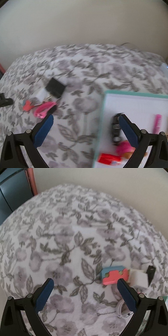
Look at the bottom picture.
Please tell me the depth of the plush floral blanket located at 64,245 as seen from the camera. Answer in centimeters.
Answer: ~22.2 cm.
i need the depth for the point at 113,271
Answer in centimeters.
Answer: ~17.5 cm.
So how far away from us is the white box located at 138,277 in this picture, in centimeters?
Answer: ~13.8 cm.
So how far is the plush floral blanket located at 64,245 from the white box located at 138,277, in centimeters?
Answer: ~20.8 cm.
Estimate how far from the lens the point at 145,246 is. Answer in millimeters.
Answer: ~230 mm.
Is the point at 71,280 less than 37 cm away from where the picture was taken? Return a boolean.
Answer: True
